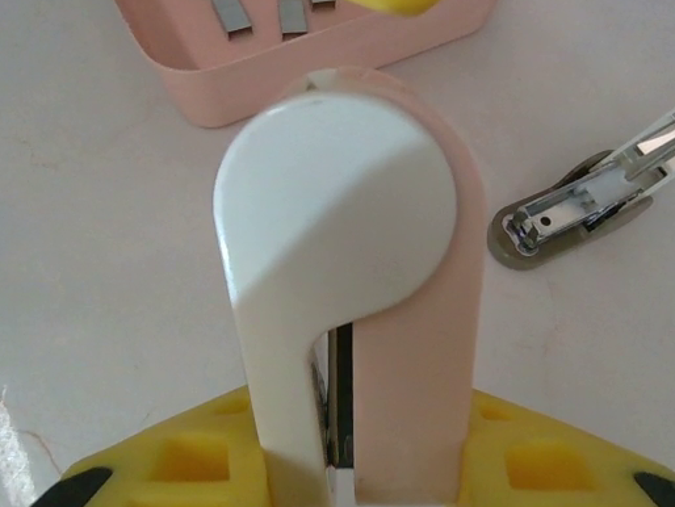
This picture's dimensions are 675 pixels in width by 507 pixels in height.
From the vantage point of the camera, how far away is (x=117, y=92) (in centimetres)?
23.7

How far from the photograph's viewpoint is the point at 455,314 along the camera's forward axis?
6.1 centimetres

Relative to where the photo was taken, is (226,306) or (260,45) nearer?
(226,306)

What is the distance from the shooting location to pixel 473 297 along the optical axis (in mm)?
61

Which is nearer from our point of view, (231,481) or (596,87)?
(231,481)

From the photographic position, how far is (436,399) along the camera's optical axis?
6.6 cm

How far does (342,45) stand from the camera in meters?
0.215

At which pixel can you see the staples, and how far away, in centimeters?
(231, 15), 25.0 centimeters

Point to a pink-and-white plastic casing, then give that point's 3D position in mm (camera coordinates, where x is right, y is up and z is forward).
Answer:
(340, 216), at (0, 4, 55)

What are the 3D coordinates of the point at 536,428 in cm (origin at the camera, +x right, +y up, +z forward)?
(2.9, -2.5, 7.4)

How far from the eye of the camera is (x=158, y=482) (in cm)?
6.3

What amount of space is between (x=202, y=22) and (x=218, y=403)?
22.5 cm

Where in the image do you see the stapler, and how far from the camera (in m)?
(634, 170), 0.197 m

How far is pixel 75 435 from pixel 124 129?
4.98 inches

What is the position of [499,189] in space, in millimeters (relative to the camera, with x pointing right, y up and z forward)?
(72, 28, 224)

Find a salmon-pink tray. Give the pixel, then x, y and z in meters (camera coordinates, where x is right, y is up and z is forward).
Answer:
(326, 44), at (-0.005, 0.086, 0.209)

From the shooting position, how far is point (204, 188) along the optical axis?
0.219 meters

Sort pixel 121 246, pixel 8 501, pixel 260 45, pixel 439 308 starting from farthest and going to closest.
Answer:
1. pixel 260 45
2. pixel 121 246
3. pixel 8 501
4. pixel 439 308

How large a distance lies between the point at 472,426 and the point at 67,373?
0.532 ft

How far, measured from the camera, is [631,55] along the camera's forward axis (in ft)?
0.850

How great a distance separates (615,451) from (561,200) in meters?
0.151
